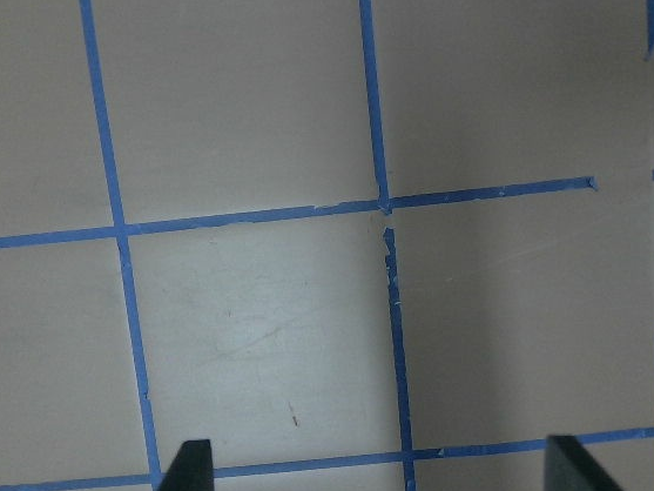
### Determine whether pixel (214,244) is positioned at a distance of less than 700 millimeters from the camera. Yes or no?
yes

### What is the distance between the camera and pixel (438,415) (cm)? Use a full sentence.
From the lens, pixel (438,415) is about 50.7 centimeters away.

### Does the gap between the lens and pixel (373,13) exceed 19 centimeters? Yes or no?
yes

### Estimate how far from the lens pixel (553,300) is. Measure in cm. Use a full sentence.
Along the camera's viewing axis, pixel (553,300) is 49.2 centimeters out.

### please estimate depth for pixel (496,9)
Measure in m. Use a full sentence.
The z-distance from the camera to pixel (496,9) is 0.464 meters.

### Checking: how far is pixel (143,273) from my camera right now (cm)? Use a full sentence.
Pixel (143,273) lies at roughly 49.8 centimeters from the camera.

